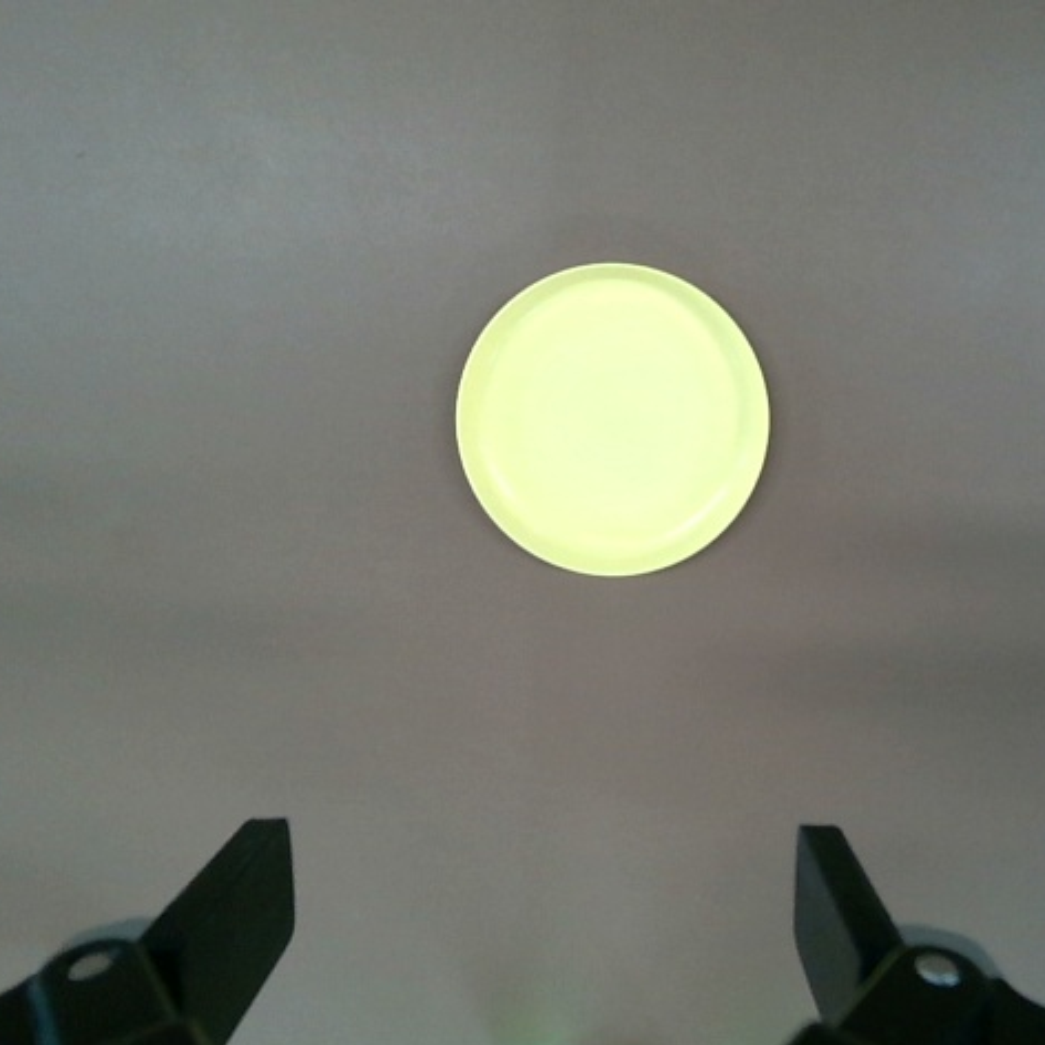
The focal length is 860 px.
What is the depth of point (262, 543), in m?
0.553
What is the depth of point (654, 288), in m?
0.498
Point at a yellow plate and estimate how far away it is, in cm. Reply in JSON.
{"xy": [612, 397], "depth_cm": 51.9}
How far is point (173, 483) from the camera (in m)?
0.546
